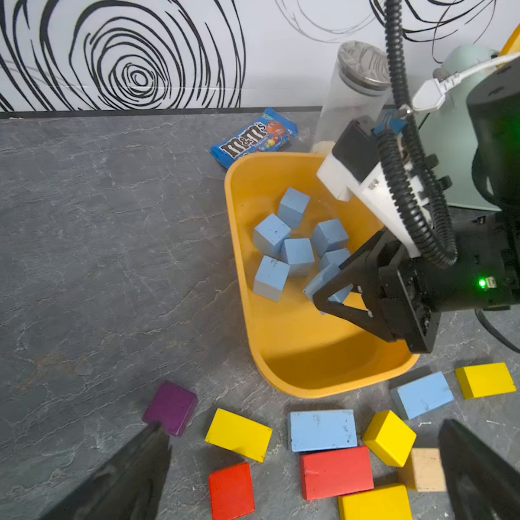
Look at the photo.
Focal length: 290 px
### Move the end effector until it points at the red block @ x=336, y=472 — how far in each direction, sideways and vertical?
28mm to the right; 169mm down

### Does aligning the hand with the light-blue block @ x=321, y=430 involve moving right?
yep

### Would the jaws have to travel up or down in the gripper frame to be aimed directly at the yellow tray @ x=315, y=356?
down

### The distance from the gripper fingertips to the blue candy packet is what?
approx. 407mm

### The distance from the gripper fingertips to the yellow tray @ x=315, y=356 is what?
approx. 206mm

